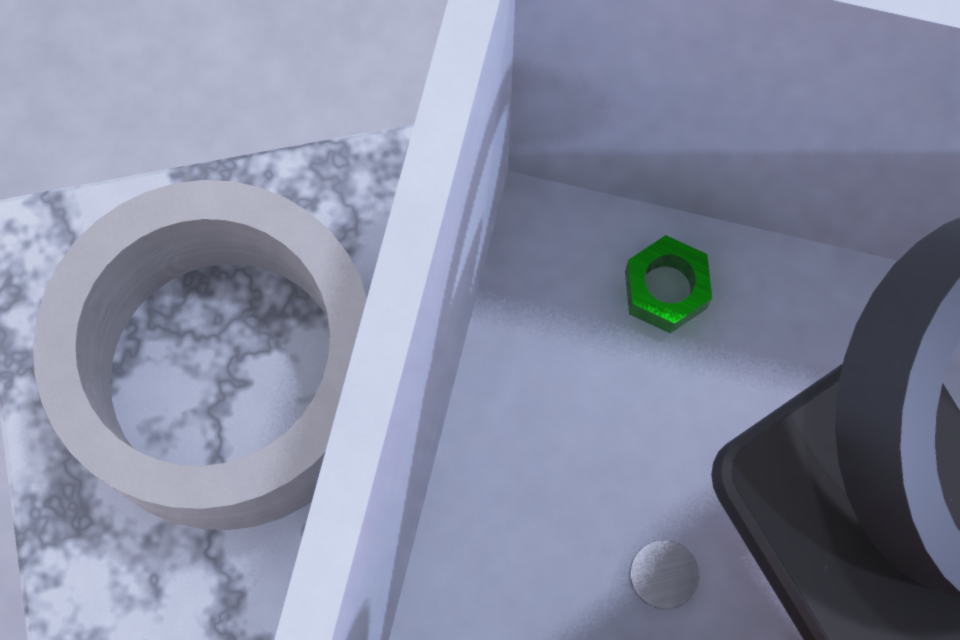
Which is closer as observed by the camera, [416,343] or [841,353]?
[416,343]

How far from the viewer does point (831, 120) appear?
452 mm

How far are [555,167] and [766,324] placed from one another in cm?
8.6

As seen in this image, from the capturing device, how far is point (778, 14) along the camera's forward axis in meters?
0.40

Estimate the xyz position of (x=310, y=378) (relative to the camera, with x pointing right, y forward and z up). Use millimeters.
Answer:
(-55, 538, -19)

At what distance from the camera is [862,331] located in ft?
1.22

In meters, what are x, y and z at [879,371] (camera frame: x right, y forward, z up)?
(0.088, 0.361, -0.011)

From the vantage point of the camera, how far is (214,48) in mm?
1450

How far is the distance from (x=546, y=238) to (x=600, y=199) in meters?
0.02

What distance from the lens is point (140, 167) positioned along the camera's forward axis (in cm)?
142.2

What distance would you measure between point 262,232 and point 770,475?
18.9 centimetres

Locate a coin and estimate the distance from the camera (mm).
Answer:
(664, 574), 517 mm

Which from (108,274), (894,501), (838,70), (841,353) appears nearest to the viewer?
(894,501)

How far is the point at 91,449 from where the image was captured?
48.4 cm

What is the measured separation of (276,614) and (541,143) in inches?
6.71

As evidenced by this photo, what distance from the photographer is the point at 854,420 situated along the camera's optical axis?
0.37 metres

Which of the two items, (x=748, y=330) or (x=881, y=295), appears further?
(x=748, y=330)

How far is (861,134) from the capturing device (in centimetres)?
45.6
